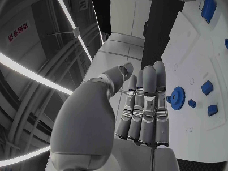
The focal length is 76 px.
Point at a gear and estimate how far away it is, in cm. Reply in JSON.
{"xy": [177, 96], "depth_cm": 16.9}
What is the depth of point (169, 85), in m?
0.247
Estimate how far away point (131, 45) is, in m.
2.072
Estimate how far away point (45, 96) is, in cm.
162.0
